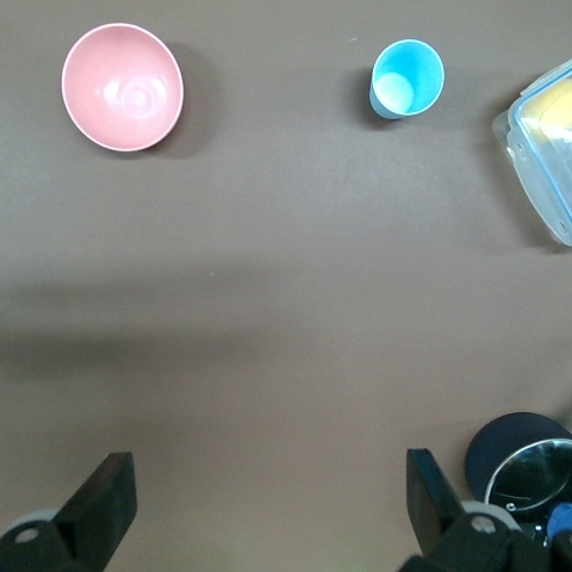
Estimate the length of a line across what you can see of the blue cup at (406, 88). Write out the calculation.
Real size ~ 9.0 cm
Edge pixels: (406, 39), (406, 116)
Size in pixels = 116 - 39 = 77 px
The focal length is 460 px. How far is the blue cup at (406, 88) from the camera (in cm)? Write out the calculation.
Depth = focal length * real size / size in pixels = 460 * 9.0 / 77 = 53.8 cm
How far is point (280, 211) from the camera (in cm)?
58.8
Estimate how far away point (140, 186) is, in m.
0.579
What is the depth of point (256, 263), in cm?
59.9
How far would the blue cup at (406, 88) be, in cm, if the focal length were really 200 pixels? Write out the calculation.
Depth = focal length * real size / size in pixels = 200 * 9.0 / 77 = 23.4 cm
